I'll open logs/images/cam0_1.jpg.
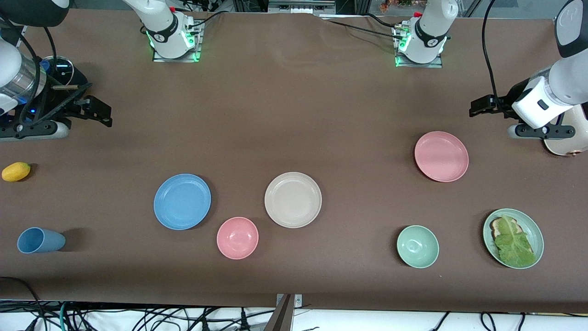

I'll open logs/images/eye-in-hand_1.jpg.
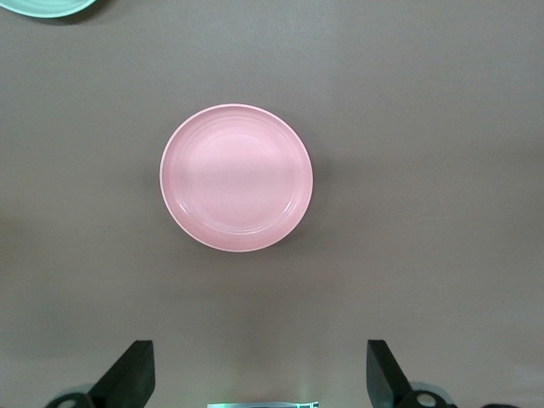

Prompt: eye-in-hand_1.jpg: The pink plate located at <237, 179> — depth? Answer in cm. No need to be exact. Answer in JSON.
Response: {"value_cm": 49}

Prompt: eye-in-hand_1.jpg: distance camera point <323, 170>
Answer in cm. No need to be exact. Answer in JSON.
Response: {"value_cm": 49}

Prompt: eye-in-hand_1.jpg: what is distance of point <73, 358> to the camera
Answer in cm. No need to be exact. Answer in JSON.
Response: {"value_cm": 58}

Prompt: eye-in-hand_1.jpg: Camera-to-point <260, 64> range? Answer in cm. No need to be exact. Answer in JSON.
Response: {"value_cm": 45}

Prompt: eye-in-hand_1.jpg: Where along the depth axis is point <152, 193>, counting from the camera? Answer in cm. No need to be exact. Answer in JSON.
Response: {"value_cm": 50}

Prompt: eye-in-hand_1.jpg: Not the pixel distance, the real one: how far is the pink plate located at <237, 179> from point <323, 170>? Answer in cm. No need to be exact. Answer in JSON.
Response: {"value_cm": 12}

